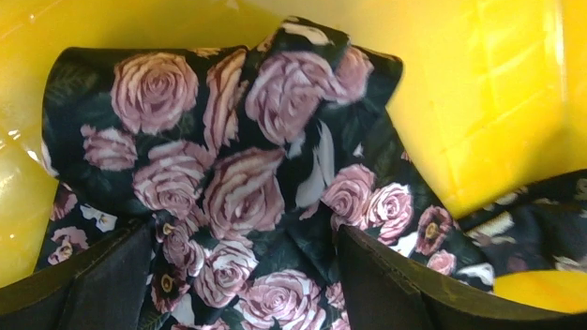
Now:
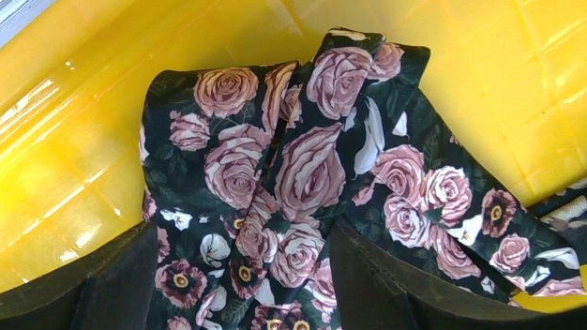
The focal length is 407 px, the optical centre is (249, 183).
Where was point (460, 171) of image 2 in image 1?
[405, 187]
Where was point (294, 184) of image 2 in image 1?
[224, 204]
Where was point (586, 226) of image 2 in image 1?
[506, 242]
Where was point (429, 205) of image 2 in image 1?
[369, 224]
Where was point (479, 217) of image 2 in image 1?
[415, 234]
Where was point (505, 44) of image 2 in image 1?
[460, 50]
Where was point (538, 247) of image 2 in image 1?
[462, 264]
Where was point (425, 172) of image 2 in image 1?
[372, 192]
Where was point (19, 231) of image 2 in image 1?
out of view
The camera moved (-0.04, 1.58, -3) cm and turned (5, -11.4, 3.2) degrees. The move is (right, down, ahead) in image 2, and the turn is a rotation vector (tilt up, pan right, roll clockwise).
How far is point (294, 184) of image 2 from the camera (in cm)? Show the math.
Match in image 1: (224, 204)
Lens distortion: small
Without the rotation = (224, 204) rotated by (-5, 11.4, -3.2) degrees = (308, 239)
Disparity in y = 239 - 184 = 55 px
Pixels from centre = 239 - 183 = 56 px
Depth = (focal length * move down - pixels from centre * move ahead) / disparity = (407 * 1.58 - 56 * (-3)) / 55 = (643.06 - (-168)) / 55 = 811.06 / 55 = 14.7 cm
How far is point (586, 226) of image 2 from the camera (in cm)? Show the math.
Match in image 1: (506, 242)
Lens distortion: small
Without the rotation = (506, 242) rotated by (-5, 11.4, -3.2) degrees = (648, 273)
Disparity in x = 648 - 586 = 62 px
Pixels from centre = 648 - 249 = 399 px
Depth = (focal length * move right - pixels from centre * move ahead) / disparity = (407 * (-0.04) - 399 * (-3)) / 62 = (-16.28 - (-1197)) / 62 = 1180.72 / 62 = 19.0 cm
